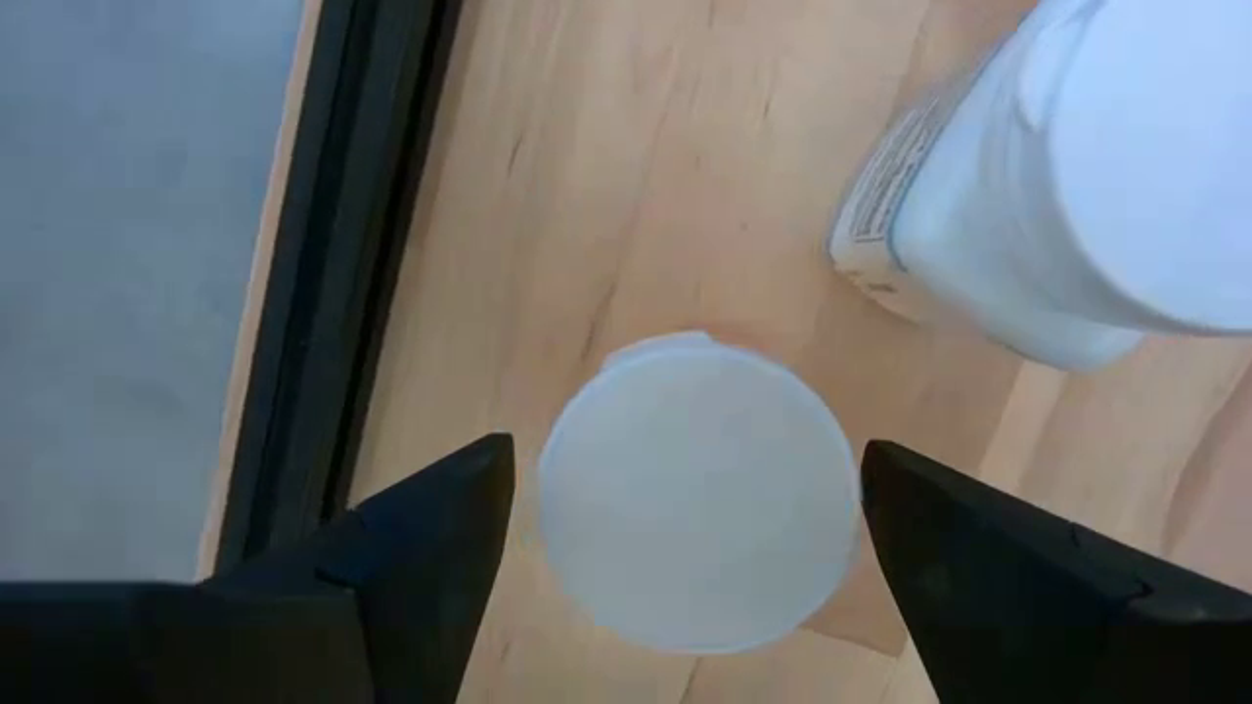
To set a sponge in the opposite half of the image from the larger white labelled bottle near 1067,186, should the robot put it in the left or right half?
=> Left
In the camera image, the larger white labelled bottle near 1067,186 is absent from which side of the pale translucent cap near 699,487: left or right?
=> Left
